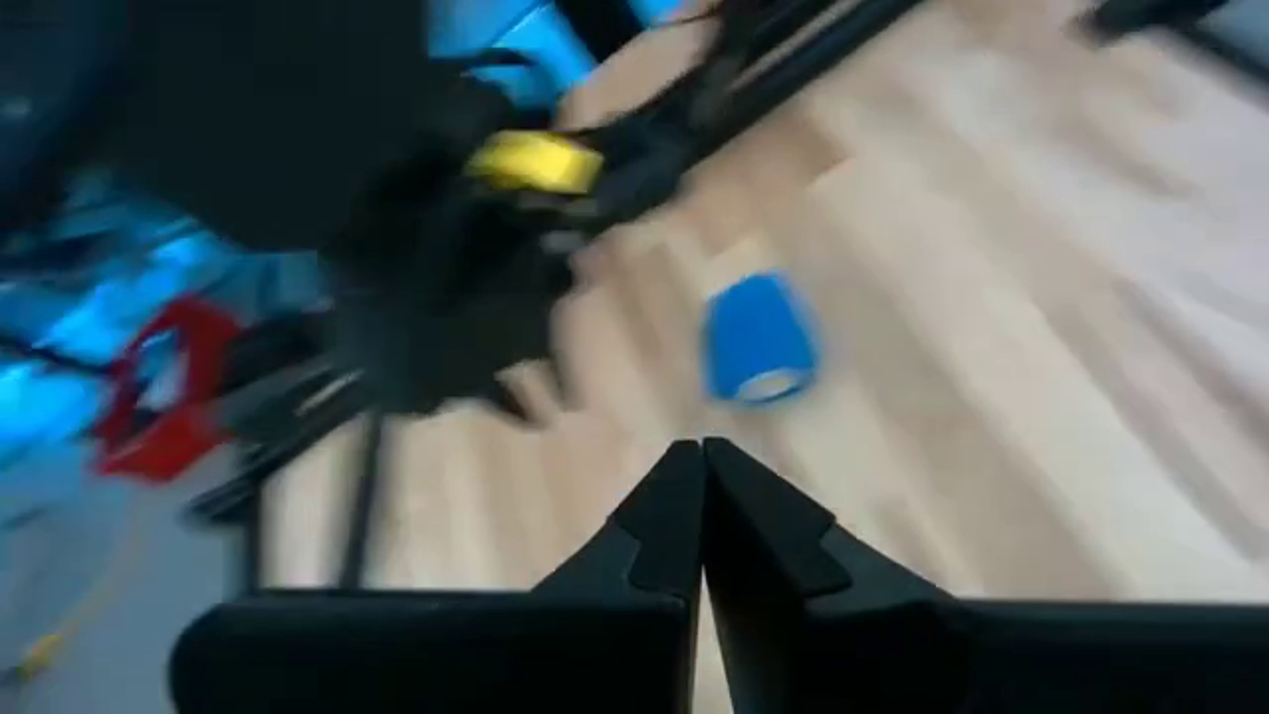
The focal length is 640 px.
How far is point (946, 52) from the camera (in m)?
0.414
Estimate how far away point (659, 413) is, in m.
0.415
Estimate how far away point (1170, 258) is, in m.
0.305
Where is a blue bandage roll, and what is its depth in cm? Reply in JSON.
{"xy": [760, 356], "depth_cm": 34.8}
